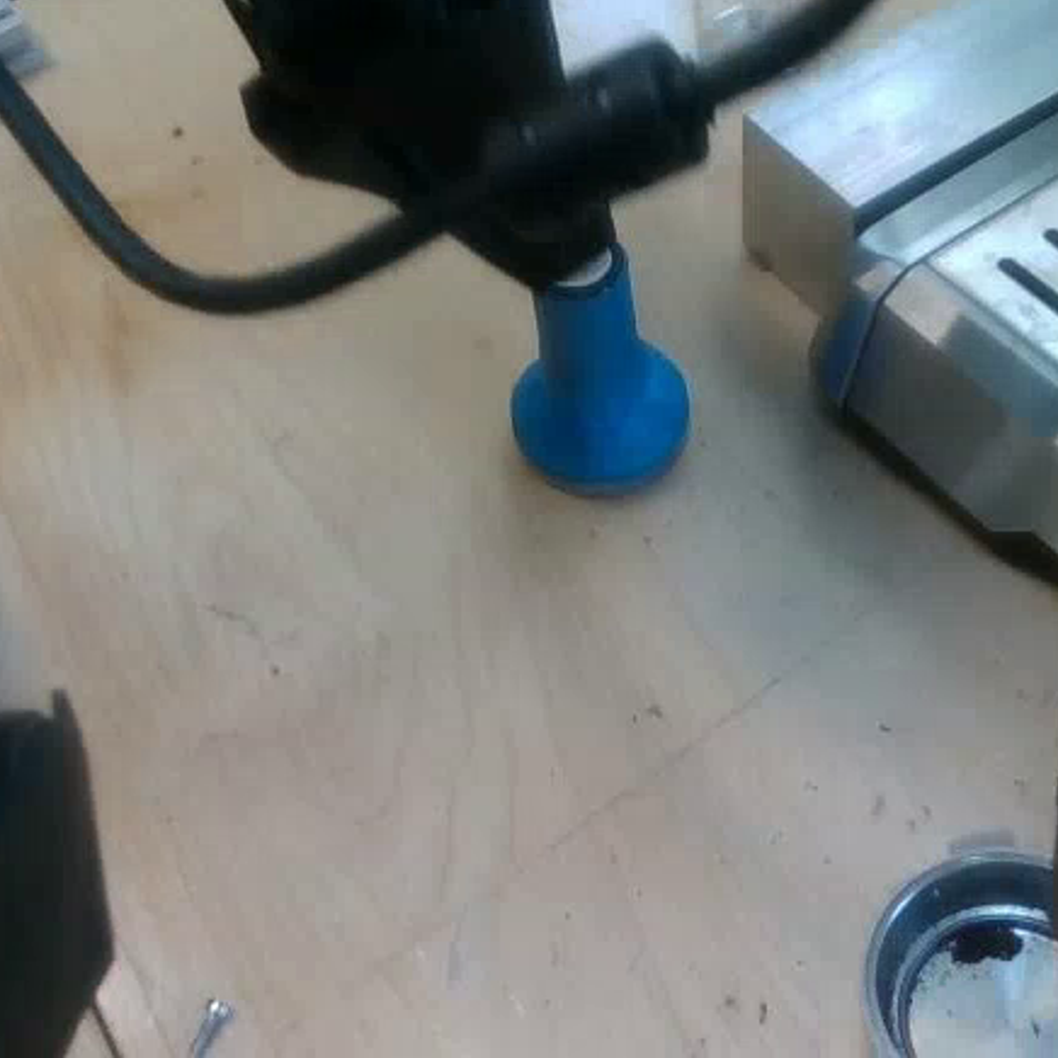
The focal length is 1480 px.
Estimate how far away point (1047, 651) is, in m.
0.374
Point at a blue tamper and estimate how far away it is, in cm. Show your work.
Position in the image: (600, 408)
Edges: (513, 420), (660, 352)
Size in the image = √((660 − 513)² + (420 − 352)²) = 162 px
Physical size ≈ 4.6 cm
Depth = focal length × physical size ÷ size in the image = 1480 × 4.6 ÷ 162 = 42.0 cm
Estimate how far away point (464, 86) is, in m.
0.256
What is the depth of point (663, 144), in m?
0.263
